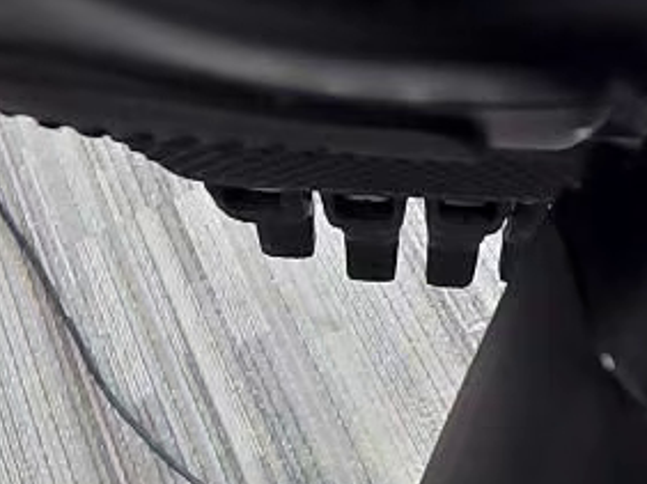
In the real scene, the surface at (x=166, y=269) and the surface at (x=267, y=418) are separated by 18.5 centimeters, point to point.
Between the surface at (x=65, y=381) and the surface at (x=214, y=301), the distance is 15.4 centimeters.
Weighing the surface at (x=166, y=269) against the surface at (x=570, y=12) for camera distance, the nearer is the surface at (x=570, y=12).
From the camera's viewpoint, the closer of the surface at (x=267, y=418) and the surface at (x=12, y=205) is the surface at (x=267, y=418).
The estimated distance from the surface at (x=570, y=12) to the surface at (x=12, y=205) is 79.3 centimeters.
